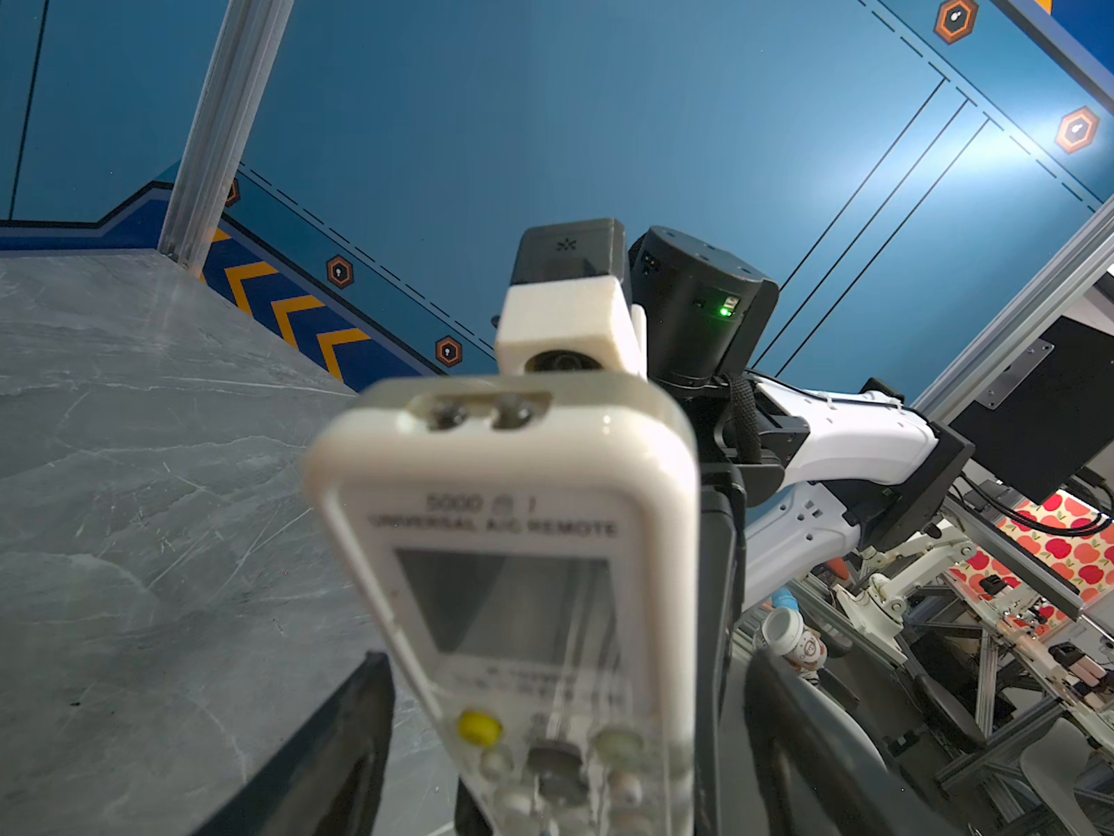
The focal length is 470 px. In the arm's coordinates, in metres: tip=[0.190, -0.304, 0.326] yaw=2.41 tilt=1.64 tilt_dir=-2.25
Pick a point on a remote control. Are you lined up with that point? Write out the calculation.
Remote control: pixel (522, 579)
Spot straight below the gripper: (486, 776)
Offset right in the picture ~ -0.027 m, ignoring height (the point only appears right of the landing spot because of the viewpoint)
Offset up in the picture ~ -0.019 m, ignoring height (the point only appears above the landing spot because of the viewpoint)
Picture right, in the arm's axes = (cos(yaw), sin(yaw)) = (cos(2.41), sin(2.41)) = (-0.744, 0.668)
Picture up, in the arm's axes = (-sin(yaw), cos(yaw)) = (-0.668, -0.744)
Move = offset right * picture right + offset up * picture up = -0.027 * (-0.744, 0.668) + (-0.019) * (-0.668, -0.744) = (0.033, -0.004) m
New position = tip + move = (0.190, -0.304) + (0.033, -0.004) = (0.223, -0.308) m
Distance to move = sqrt(0.033**2 + (-0.004)**2) = 0.033 m
Lined up (within 0.02 m)? 0.033 >= 0.02, so no
